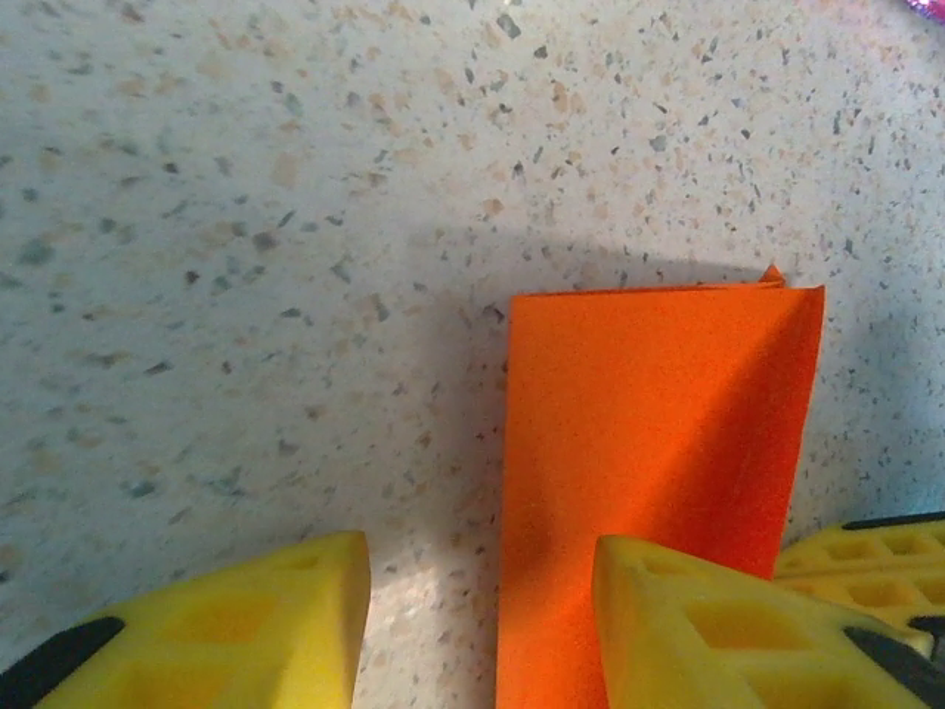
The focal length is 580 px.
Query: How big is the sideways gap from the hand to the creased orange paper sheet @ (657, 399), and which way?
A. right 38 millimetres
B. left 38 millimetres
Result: A
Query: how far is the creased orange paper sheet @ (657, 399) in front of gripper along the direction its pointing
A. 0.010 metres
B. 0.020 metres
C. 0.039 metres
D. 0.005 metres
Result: C
